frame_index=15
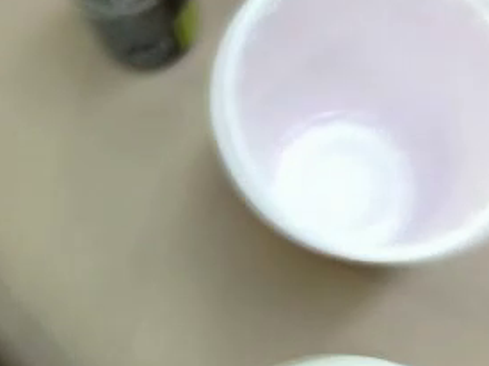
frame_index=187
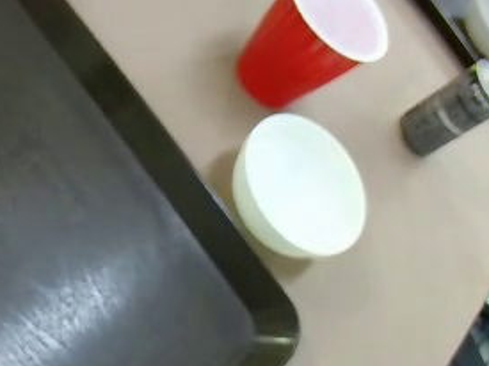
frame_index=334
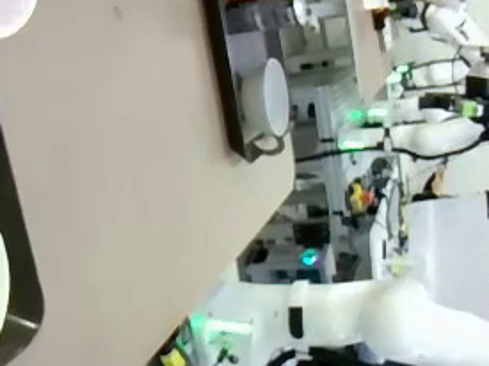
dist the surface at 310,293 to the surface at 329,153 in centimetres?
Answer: 187.9 cm
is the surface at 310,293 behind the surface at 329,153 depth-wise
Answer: no
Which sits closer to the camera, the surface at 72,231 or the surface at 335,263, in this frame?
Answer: the surface at 72,231
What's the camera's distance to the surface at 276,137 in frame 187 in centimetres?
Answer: 48.8 cm
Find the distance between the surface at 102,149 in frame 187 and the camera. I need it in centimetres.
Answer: 44.9 cm
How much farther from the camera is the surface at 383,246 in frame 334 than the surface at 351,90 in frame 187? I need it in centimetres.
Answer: 236.9 cm
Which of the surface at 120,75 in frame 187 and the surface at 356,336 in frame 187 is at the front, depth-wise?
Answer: the surface at 120,75 in frame 187
